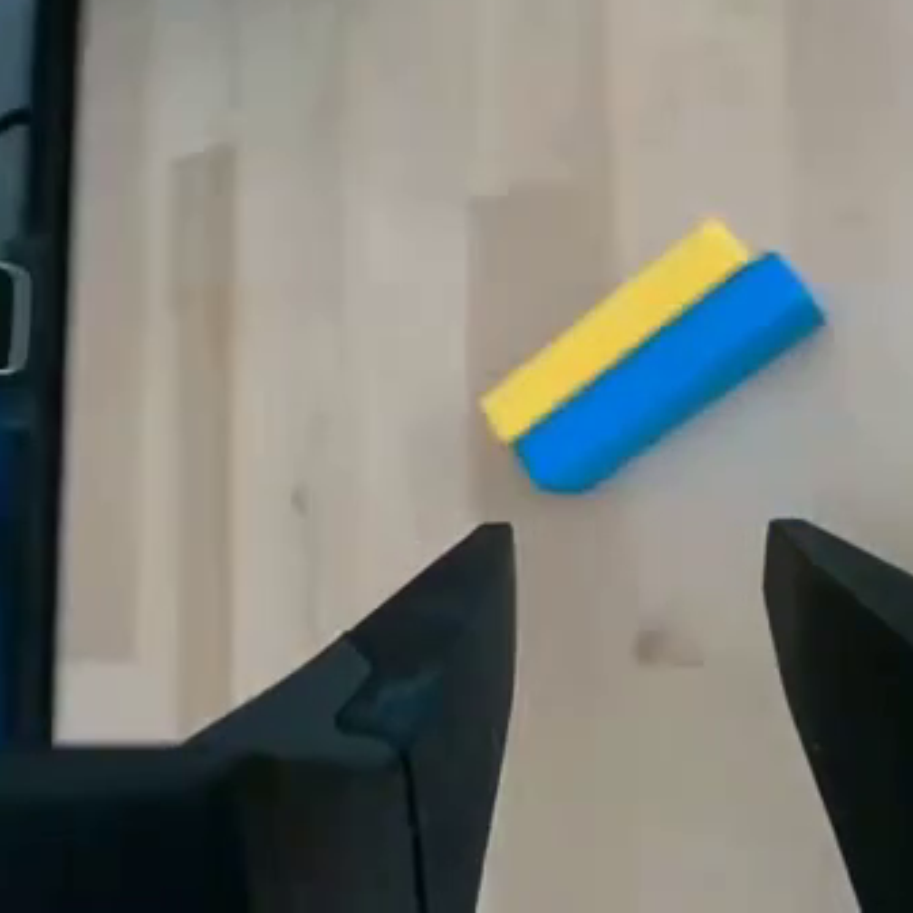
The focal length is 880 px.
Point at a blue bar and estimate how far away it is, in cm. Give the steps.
Pixel: (667, 379)
Edges: (534, 482), (799, 283)
Apparent size = √((799 - 534)² + (482 - 283)²) = 331 px
Real size ≈ 7.5 cm
Distance = focal length · real size / apparent size = 880 · 7.5 / 331 = 19.9 cm
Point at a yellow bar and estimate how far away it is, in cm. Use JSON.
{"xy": [604, 332], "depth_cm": 20.5}
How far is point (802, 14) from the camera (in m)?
0.215
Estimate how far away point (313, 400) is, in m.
0.277
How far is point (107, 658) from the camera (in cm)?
31.3
